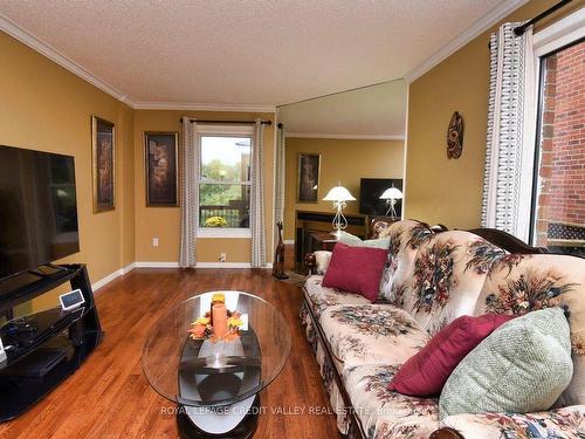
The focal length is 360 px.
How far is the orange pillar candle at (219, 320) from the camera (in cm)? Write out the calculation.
Endpoints: (219, 302), (220, 338)
Real size ≈ 18.5 cm
Size in pixels = √((220 - 219)² + (338 - 302)²) = 36 px
Distance = focal length · real size / size in pixels = 360 · 18.5 / 36 = 185.0 cm
